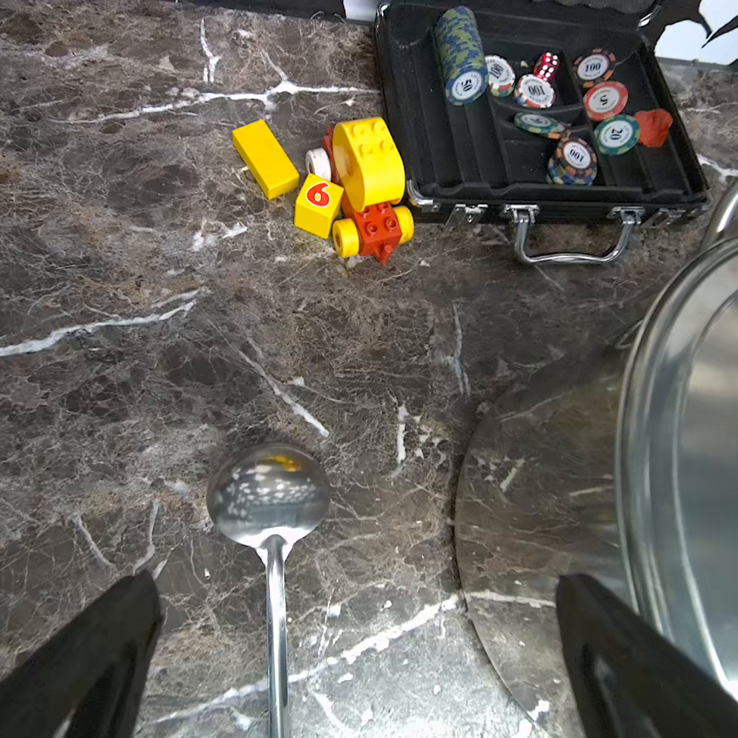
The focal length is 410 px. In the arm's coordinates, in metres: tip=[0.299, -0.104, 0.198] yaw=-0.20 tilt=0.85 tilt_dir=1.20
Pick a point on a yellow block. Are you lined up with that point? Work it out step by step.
Yellow block: at (256, 144)
Going straight down, the gripper lands at: (303, 549)
Gap right in the picture ≈ -0.049 m
Gap up in the picture ≈ 0.284 m
Picture right, in the arm's axes = (cos(yaw), sin(yaw)) = (cos(-0.20), sin(-0.20)) = (0.980, -0.199)
Picture up, in the arm's axes = (-sin(yaw), cos(yaw)) = (0.199, 0.980)
Move = gap right × picture right + gap up × picture up = -0.049 × (0.980, -0.199) + 0.284 × (0.199, 0.980) = (0.008, 0.288) m
Target = tip + move = (0.299, -0.104) + (0.008, 0.288) = (0.307, 0.184) m
Distance to move = √(0.008² + 0.288²) = 0.288 m
Lined up (within 0.02 m)? 0.288 ≥ 0.02, so no
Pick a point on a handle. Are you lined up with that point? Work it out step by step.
Handle: at (277, 606)
Going straight down, the gripper lands at: (303, 549)
Gap right in the picture ≈ -0.015 m
Gap up in the picture ≈ -0.026 m
Picture right, in the arm's axes = (cos(yaw), sin(yaw)) = (cos(-0.20), sin(-0.20)) = (0.980, -0.199)
Picture up, in the arm's axes = (-sin(yaw), cos(yaw)) = (0.199, 0.980)
Move = gap right × picture right + gap up × picture up = -0.015 × (0.980, -0.199) + (-0.026) × (0.199, 0.980) = (-0.020, -0.022) m
Target = tip + move = (0.299, -0.104) + (-0.020, -0.022) = (0.279, -0.126) m
Distance to move = √((-0.020)² + (-0.022)²) = 0.030 m
Lined up (within 0.02 m)? 0.030 ≥ 0.02, so no
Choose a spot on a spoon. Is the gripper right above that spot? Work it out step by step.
Spoon: at (269, 488)
Going straight down, the gripper lands at: (303, 549)
Gap right in the picture ≈ -0.023 m
Gap up in the picture ≈ 0.032 m
Picture right, in the arm's axes = (cos(yaw), sin(yaw)) = (cos(-0.20), sin(-0.20)) = (0.980, -0.199)
Picture up, in the arm's axes = (-sin(yaw), cos(yaw)) = (0.199, 0.980)
Move = gap right × picture right + gap up × picture up = -0.023 × (0.980, -0.199) + 0.032 × (0.199, 0.980) = (-0.016, 0.036) m
Target = tip + move = (0.299, -0.104) + (-0.016, 0.036) = (0.283, -0.068) m
Distance to move = √((-0.016)² + 0.036²) = 0.039 m
Lined up (within 0.02 m)? 0.039 ≥ 0.02, so no
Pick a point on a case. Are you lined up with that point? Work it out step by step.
Case: at (473, 162)
Going straight down, the gripper lands at: (303, 549)
Gap right in the picture ≈ 0.138 m
Gap up in the picture ≈ 0.294 m
Picture right, in the arm's axes = (cos(yaw), sin(yaw)) = (cos(-0.20), sin(-0.20)) = (0.980, -0.199)
Picture up, in the arm's axes = (-sin(yaw), cos(yaw)) = (0.199, 0.980)
Move = gap right × picture right + gap up × picture up = 0.138 × (0.980, -0.199) + 0.294 × (0.199, 0.980) = (0.194, 0.261) m
Target = tip + move = (0.299, -0.104) + (0.194, 0.261) = (0.493, 0.157) m
Distance to move = √(0.194² + 0.261²) = 0.325 m
Lined up (within 0.02 m)? 0.325 ≥ 0.02, so no
